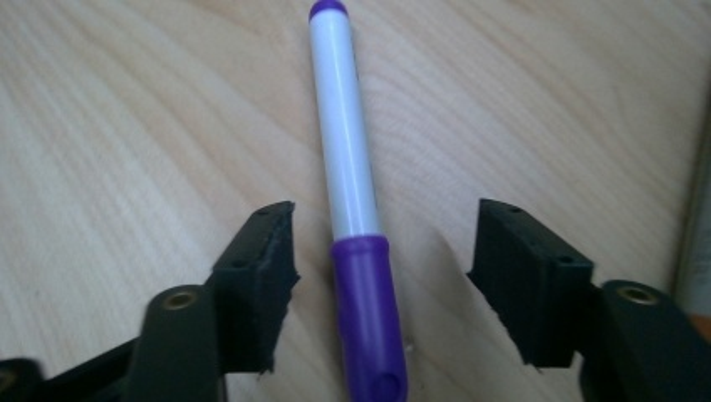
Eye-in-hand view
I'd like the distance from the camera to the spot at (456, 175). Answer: The z-distance from the camera to the spot at (456, 175) is 12.4 cm.
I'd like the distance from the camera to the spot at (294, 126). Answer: The z-distance from the camera to the spot at (294, 126) is 12.7 cm.
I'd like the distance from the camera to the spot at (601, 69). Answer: The z-distance from the camera to the spot at (601, 69) is 14.0 cm.
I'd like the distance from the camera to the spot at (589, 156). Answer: The z-distance from the camera to the spot at (589, 156) is 12.8 cm.
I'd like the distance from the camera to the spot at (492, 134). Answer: The z-distance from the camera to the spot at (492, 134) is 12.9 cm.
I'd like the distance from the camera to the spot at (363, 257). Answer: The z-distance from the camera to the spot at (363, 257) is 10.0 cm.
